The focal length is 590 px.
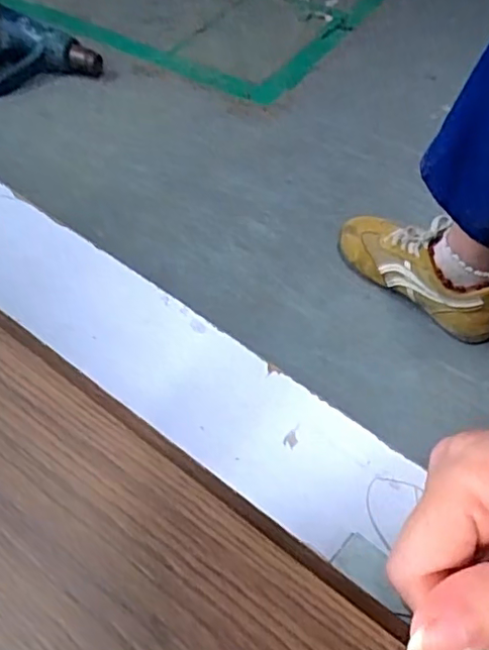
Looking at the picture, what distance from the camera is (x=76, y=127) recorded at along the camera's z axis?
103.3cm

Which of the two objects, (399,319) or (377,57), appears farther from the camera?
(377,57)

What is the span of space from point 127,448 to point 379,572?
0.271 meters

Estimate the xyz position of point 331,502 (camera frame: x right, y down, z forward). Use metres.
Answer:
(0.065, 0.133, 0.433)

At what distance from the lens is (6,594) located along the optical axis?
168 mm

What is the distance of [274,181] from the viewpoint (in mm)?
925

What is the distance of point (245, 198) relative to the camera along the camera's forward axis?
0.895m

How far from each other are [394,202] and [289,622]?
802 mm

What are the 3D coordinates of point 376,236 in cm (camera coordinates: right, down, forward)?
(16.9, -11.2, 76.4)

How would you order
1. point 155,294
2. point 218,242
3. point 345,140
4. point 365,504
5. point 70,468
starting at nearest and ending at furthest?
point 70,468 → point 365,504 → point 155,294 → point 218,242 → point 345,140

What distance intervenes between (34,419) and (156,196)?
29.37 inches

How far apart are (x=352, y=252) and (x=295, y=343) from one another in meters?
0.159

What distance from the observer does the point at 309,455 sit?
0.458m

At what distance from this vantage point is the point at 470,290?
678mm

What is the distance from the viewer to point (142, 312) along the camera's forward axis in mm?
555

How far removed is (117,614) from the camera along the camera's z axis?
16.3 cm

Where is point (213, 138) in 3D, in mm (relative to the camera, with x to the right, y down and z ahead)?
(-49, -299, 990)

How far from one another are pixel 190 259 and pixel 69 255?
0.245 m

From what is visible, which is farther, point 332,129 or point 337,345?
point 332,129

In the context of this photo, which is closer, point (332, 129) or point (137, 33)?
point (332, 129)

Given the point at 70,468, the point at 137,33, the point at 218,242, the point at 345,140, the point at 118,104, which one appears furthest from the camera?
the point at 137,33

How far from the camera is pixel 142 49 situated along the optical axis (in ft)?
3.715

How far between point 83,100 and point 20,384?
98.2cm
